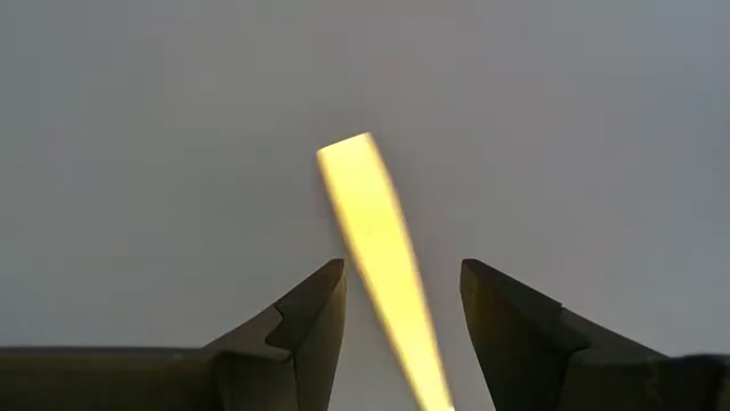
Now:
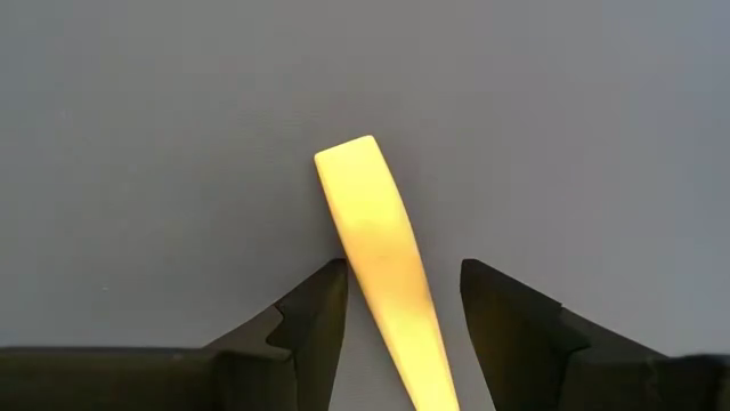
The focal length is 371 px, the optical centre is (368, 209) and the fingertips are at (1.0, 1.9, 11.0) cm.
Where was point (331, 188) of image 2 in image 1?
[332, 185]
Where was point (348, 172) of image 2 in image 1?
[342, 168]
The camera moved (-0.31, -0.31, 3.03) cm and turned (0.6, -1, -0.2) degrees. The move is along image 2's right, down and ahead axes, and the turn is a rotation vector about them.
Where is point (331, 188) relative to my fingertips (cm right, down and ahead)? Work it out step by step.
In image 1: (332, 185)
Lens distortion: small
Corrected for the turn = (332, 185) rotated by (-0.6, 1, 0.2) degrees = (339, 189)
Parallax in x = 339 - 331 = 8 px, too small to triangulate
Depth ≈ 9.3 cm
Right of the camera = (x - centre x) × depth / focal length = (331 - 368) × 9.3 / 371 = -0.9 cm
Down from the camera = (y - centre y) × depth / focal length = (188 - 209) × 9.3 / 371 = -0.5 cm
From the fingertips = (right, down, depth) - fingertips = (-0.9, -0.5, 9.3) - (1.0, 1.9, 11.0) = (-1.9, -2.4, -1.7) cm
Is that point where the fingertips would close? no
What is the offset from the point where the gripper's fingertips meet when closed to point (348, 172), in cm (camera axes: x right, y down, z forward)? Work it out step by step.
In image 1: (342, 168)
Lens distortion: small
Corrected for the turn = (342, 168) rotated by (-0.6, 1, 0.2) degrees = (349, 172)
Parallax in x = 349 - 348 = 1 px, too small to triangulate
Depth ≈ 9.3 cm
Right of the camera = (x - centre x) × depth / focal length = (348 - 368) × 9.3 / 371 = -0.5 cm
Down from the camera = (y - centre y) × depth / focal length = (172 - 209) × 9.3 / 371 = -0.9 cm
From the fingertips = (right, down, depth) - fingertips = (-0.5, -0.9, 9.3) - (1.0, 1.9, 11.0) = (-1.5, -2.8, -1.7) cm
Is that point where the fingertips would close? no
